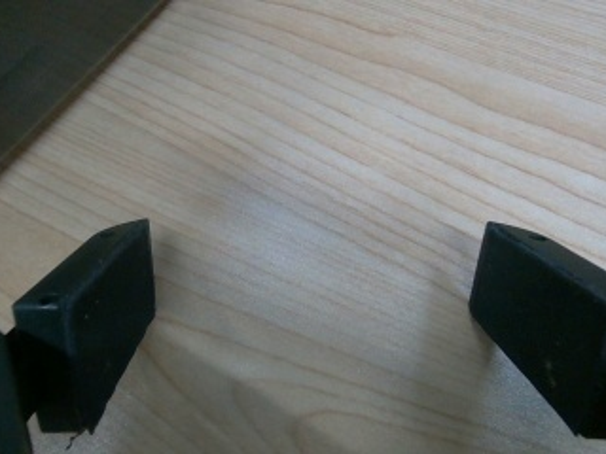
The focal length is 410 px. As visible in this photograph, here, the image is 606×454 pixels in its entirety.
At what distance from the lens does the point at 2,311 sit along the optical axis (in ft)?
0.313

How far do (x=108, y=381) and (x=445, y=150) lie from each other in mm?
109

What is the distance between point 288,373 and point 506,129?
0.100 meters

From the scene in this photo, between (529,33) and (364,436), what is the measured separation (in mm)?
150

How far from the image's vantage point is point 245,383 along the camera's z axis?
9.3 cm

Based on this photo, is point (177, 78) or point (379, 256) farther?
point (177, 78)

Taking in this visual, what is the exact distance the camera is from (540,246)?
8.0 cm

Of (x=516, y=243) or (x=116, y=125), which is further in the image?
(x=116, y=125)

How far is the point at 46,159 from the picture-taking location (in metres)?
0.117

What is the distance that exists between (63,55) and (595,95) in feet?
0.591

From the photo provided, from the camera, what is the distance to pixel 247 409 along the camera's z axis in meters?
0.090

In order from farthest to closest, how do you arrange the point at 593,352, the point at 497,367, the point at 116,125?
the point at 116,125
the point at 497,367
the point at 593,352

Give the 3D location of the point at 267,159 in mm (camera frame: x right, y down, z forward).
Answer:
(-11, -20, 122)

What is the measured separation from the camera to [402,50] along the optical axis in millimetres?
148

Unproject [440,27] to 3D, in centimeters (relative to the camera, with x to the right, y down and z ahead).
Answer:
(5.0, -7.4, 15.5)

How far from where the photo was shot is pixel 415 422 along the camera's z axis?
91 mm

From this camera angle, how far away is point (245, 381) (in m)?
0.093

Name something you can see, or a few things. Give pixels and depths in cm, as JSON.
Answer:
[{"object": "light wood-grain tabletop", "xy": [400, 171], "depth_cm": 12.3}]
